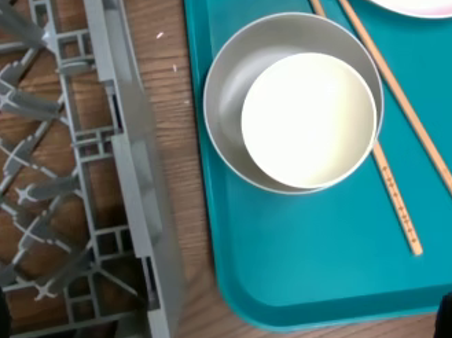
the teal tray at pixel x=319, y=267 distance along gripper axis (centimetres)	19.7
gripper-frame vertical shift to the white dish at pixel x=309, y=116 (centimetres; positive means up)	-2.2
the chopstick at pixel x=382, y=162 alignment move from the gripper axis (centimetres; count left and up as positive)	[-12.2, -8.6]
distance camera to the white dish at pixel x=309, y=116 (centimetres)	25.4
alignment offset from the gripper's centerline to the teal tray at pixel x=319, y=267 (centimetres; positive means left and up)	[-7.4, -15.8]
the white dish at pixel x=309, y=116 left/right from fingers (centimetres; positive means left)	-5.0
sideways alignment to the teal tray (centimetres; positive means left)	-7.4
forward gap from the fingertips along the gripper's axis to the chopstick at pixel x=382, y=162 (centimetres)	23.2
